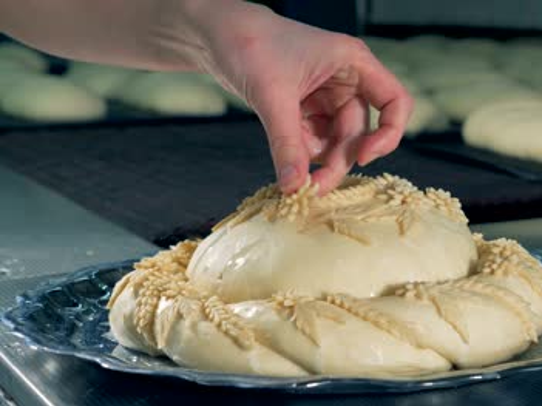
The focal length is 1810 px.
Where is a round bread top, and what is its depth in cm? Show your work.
Location: (335, 243)
Opposite edges: (190, 261), (468, 230)
Apparent size = √((468 − 190)² + (261 − 230)²) = 280 px
Real size ≈ 18.3 cm
Depth = focal length × real size / apparent size = 1810 × 18.3 / 280 = 118.3 cm
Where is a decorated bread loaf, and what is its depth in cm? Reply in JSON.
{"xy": [337, 287], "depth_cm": 114.8}
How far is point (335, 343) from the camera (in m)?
1.09
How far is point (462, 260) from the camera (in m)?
1.21
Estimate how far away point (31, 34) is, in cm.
144.8
